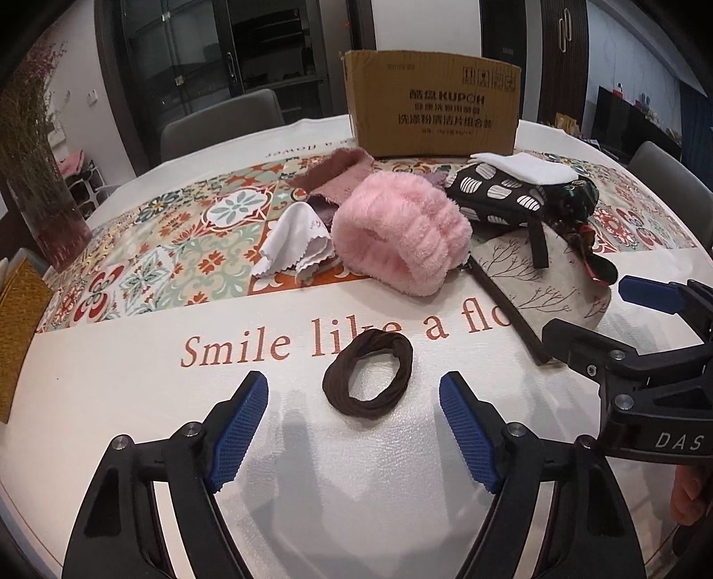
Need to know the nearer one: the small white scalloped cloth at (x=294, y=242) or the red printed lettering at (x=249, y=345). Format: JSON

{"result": "red printed lettering"}

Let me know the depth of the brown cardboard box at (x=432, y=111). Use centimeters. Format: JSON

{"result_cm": 27}

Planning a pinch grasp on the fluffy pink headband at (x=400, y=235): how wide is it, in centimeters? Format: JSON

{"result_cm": 7}

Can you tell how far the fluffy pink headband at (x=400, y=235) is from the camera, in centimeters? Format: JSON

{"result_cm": 14}

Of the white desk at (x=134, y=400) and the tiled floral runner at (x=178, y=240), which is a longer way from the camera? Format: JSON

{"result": "tiled floral runner"}

